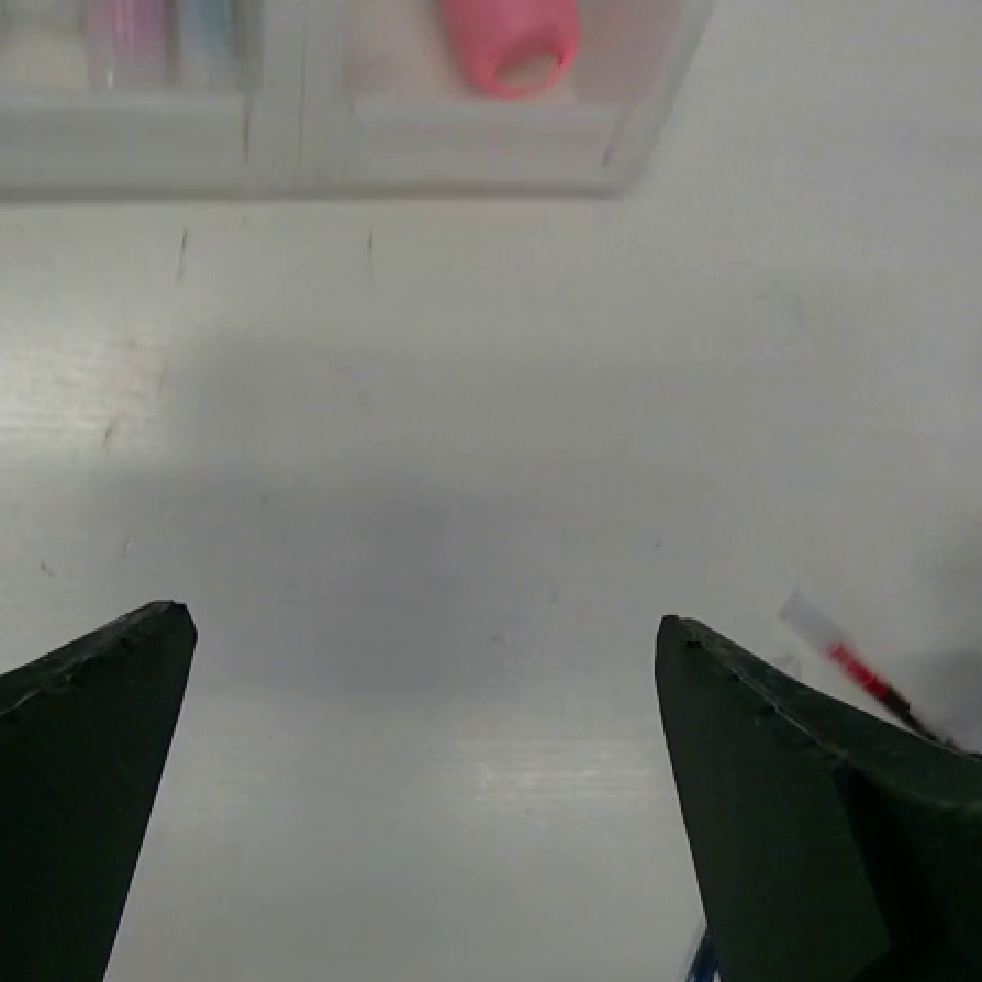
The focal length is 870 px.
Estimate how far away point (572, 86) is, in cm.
29.8
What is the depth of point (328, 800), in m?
0.333
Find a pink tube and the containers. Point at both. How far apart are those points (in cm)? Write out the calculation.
Pink tube: at (508, 38), depth ~ 27.7 cm
Containers: at (280, 141), depth ~ 26.2 cm
Gap across the image ~ 8.1 cm
Depth gap = 27.7 - 26.2 = 1.5 cm
Distance = sqrt(gap across the image**2 + depth gap**2) = sqrt(8.1**2 + 1.5**2) = 8.2 cm
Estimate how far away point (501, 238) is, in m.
0.322
